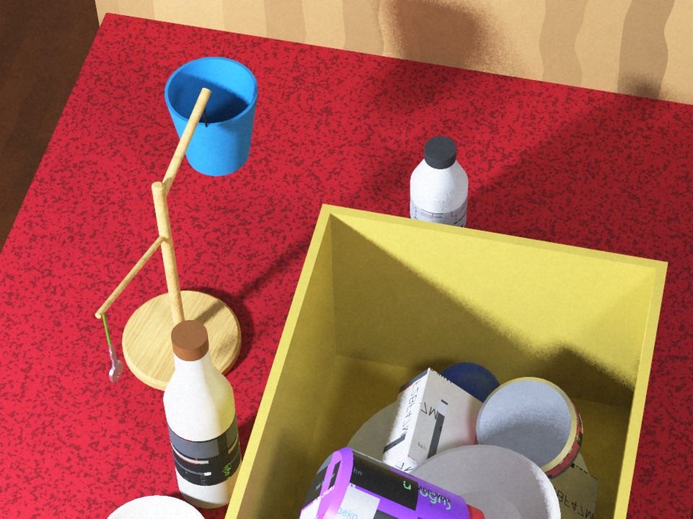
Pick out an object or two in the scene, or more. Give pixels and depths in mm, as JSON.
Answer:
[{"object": "bottle", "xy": [201, 421], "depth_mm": 1593}, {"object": "can", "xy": [533, 423], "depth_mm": 1551}]

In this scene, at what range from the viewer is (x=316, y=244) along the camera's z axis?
1.609m

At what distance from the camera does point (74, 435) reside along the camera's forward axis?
1.756m

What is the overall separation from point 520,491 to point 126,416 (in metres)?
0.435

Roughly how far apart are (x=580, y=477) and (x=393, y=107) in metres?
0.523

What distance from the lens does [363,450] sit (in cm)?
171.5

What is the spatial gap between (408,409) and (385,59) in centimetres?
57.3

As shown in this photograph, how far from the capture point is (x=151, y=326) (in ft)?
5.948

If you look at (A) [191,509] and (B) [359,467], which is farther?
(A) [191,509]

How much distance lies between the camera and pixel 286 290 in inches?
72.97

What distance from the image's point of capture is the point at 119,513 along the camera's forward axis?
5.501ft

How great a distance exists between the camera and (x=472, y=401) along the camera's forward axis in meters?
1.606

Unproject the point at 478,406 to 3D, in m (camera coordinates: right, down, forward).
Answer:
(0.113, 0.125, 1.608)

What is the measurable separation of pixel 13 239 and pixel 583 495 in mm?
644

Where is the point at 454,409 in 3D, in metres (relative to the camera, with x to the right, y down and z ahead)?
(0.091, 0.127, 1.589)

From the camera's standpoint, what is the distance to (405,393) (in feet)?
5.263

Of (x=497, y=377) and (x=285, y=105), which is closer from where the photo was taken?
(x=497, y=377)

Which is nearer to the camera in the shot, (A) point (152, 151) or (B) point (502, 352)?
(B) point (502, 352)
